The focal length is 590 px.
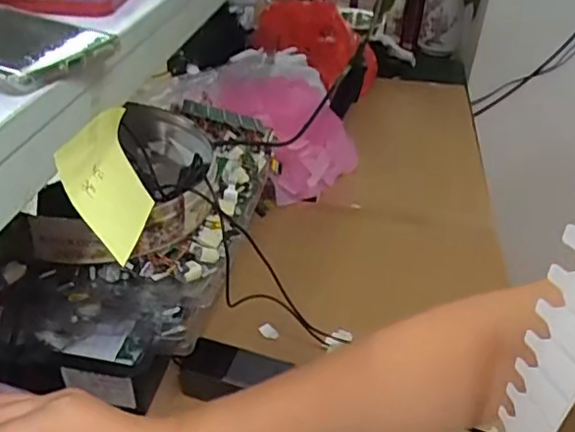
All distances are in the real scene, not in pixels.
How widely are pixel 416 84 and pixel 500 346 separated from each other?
1.406m

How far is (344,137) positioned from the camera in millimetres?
1211

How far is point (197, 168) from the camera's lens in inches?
26.32

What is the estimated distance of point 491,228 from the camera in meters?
1.080

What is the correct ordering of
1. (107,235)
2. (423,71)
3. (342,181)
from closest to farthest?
(107,235) → (342,181) → (423,71)

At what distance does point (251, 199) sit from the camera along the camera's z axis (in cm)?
84.2

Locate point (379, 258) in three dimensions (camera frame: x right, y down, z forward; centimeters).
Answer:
(18.1, 8.4, 117.2)

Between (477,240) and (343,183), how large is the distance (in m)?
0.270

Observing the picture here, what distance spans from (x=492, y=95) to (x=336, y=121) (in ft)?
2.061

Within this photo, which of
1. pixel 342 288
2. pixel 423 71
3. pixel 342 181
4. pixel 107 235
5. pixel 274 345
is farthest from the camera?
pixel 423 71

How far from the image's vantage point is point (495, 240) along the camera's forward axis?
1.107 m

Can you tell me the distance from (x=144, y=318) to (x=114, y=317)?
0.035 meters

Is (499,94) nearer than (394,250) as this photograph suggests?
No

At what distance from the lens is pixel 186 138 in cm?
81.4

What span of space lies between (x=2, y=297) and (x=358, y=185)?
66.0cm

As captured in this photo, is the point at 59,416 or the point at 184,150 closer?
the point at 59,416

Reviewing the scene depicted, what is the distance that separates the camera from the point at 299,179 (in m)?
1.053

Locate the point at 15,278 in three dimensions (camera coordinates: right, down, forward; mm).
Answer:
(-297, 68, 647)

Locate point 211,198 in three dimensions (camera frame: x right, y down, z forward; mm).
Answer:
(-87, -20, 675)

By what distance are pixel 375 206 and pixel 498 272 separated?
1.003 ft

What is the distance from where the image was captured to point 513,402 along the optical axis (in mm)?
277

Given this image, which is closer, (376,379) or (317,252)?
(376,379)

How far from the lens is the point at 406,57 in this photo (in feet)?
6.488
